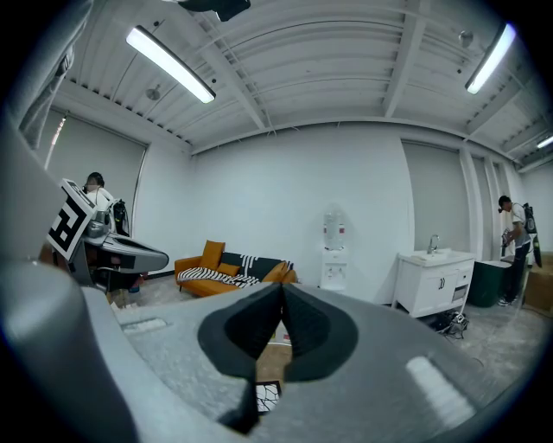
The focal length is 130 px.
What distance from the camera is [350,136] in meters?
1.69

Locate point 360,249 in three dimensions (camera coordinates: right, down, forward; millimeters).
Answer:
(1081, 441, 1532)

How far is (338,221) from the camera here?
1456 millimetres

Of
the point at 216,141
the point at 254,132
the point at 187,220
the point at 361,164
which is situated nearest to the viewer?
the point at 361,164

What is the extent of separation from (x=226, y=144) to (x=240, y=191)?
121.7 cm

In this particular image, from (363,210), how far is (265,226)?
4.640 ft

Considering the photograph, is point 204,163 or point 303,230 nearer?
point 303,230

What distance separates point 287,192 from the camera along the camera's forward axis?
1932 millimetres

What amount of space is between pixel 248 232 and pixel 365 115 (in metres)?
2.59

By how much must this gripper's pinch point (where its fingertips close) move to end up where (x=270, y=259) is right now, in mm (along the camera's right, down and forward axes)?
(-113, 595, 1808)

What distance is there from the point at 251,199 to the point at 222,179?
0.82 m

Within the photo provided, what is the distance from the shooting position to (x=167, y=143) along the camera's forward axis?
2.05m

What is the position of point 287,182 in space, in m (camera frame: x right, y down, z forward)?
(0.129, -0.519, 1.947)

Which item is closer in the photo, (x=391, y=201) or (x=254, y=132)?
(x=391, y=201)

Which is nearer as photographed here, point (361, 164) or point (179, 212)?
point (361, 164)

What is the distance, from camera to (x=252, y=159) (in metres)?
2.19

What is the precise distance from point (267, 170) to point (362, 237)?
1734 mm

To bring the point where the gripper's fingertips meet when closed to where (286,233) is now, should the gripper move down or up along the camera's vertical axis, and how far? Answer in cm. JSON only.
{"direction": "down", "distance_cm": 19.3}

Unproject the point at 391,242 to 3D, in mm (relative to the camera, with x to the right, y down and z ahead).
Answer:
(1502, 352, 1401)

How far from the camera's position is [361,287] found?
4.817 ft

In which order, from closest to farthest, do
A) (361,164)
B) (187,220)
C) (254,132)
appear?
(361,164) < (254,132) < (187,220)

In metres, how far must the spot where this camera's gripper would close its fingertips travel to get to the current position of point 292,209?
1.79

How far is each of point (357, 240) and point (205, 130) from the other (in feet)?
10.89

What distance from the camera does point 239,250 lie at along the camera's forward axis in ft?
6.92

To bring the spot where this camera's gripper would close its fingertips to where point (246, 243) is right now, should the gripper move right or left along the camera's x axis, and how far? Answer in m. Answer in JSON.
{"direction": "left", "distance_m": 0.518}

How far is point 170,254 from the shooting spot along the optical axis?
2.27 meters

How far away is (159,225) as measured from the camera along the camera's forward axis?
2086mm
